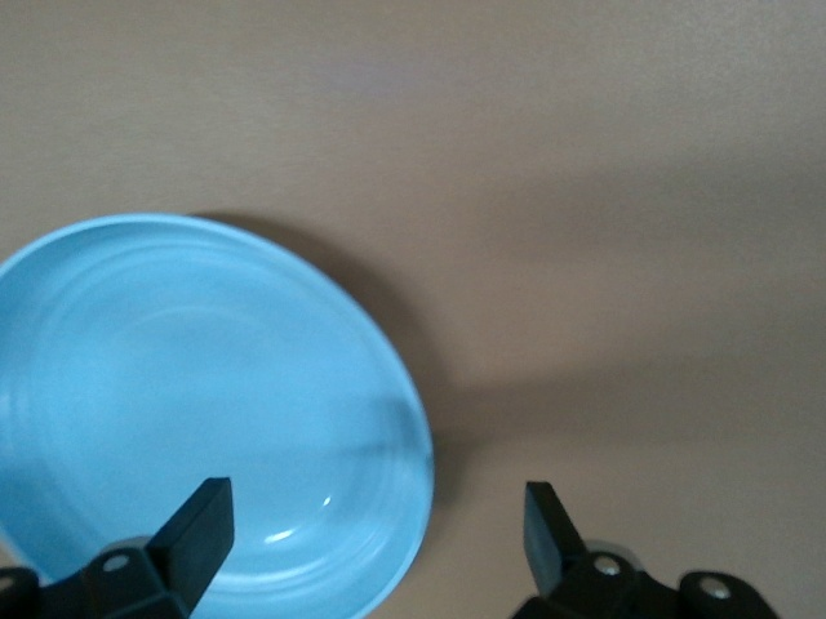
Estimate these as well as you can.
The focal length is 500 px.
To be level with the blue plate at pixel x=195, y=413, the gripper must still advance 5 centimeters.
Taken left-right from the claw, the blue plate at pixel x=195, y=413 is located 8 centimeters left.
Relative to where the jaws point in the wrist view, the blue plate at pixel x=195, y=413 is 1 centimeter up.
